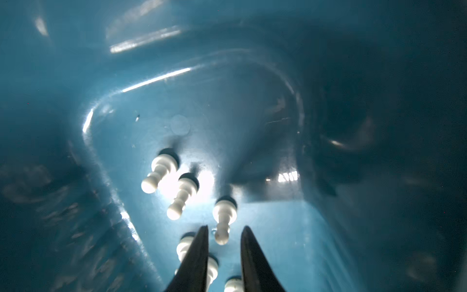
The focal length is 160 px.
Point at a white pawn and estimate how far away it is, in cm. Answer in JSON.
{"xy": [224, 212], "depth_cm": 10.7}
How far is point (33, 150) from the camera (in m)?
0.083
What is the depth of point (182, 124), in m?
0.095
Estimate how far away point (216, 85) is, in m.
0.085
